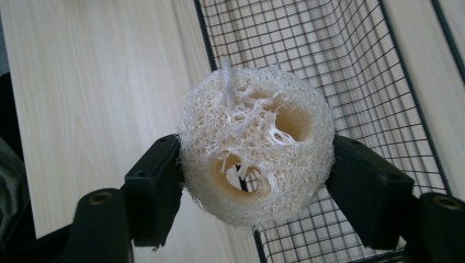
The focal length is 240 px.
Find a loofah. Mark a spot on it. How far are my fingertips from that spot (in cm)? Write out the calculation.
Where the fingertips would meet: pixel (250, 145), depth ≈ 11.2 cm
Loofah: pixel (257, 125), depth ≈ 8.4 cm
Forward = object depth - fingertip depth = 8.4 - 11.2 = -2.8 cm
Right of the fingertips ≈ 0.0 cm
Down from the fingertips ≈ -0.9 cm
Total distance = √(forward² + right² + down²) = √((-2.8)² + 0.0² + (-0.9)²) = 2.9 cm
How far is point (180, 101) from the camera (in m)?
0.272
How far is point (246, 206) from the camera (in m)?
0.084
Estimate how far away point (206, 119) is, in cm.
8.5
